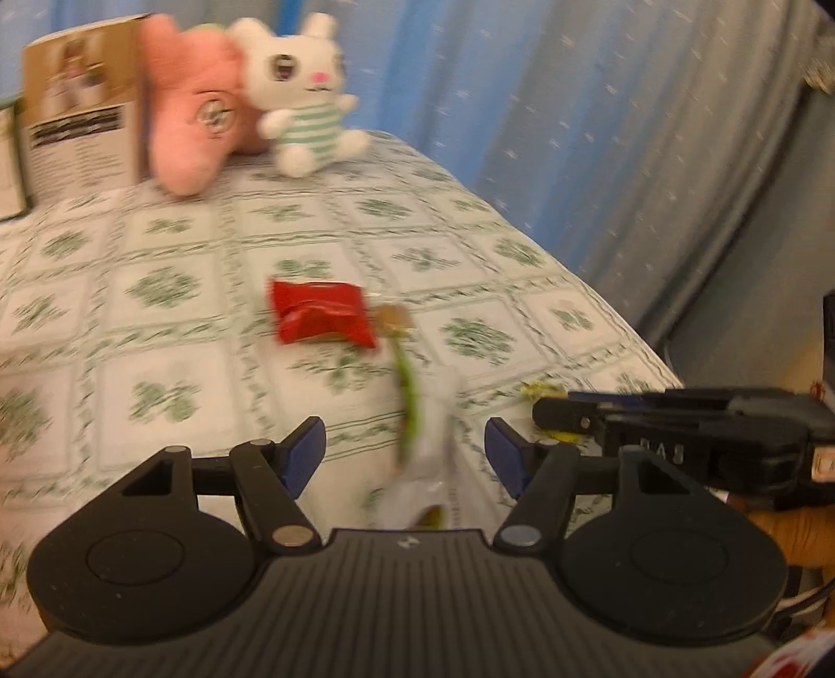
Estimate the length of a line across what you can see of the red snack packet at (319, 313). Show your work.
True span ~ 5.1 cm
Opposite edges: (275, 312), (367, 315)
Span in pixels = sqrt((367 - 275)**2 + (315 - 312)**2) = 92 px
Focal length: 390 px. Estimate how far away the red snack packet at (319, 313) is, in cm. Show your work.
Distance = focal length * true span / span in pixels = 390 * 5.1 / 92 = 21.6 cm
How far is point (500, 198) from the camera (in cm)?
76.6
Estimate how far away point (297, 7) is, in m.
0.397
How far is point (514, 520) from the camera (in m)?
0.064
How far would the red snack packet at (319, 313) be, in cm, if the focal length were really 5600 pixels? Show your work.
Distance = focal length * true span / span in pixels = 5600 * 5.1 / 92 = 310.4 cm
